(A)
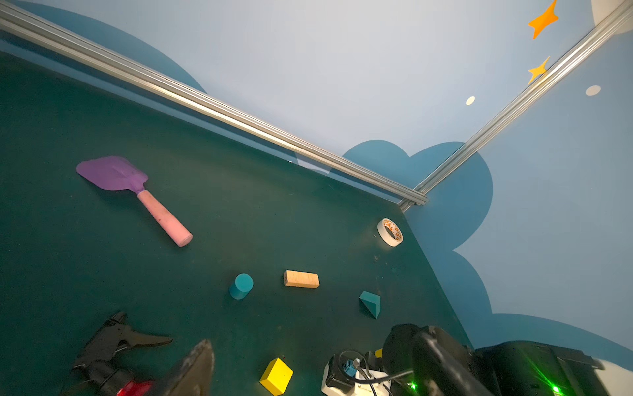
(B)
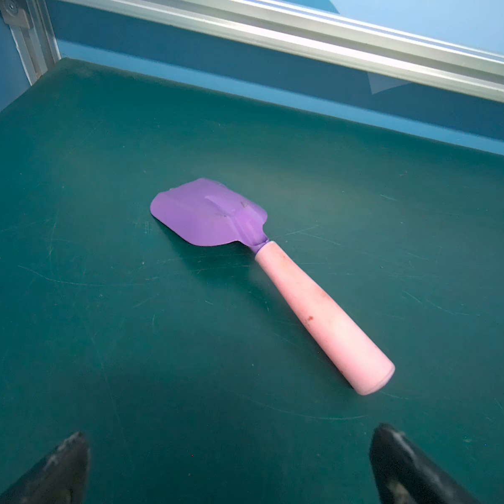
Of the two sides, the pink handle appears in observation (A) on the left.
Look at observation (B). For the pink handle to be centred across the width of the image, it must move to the left.
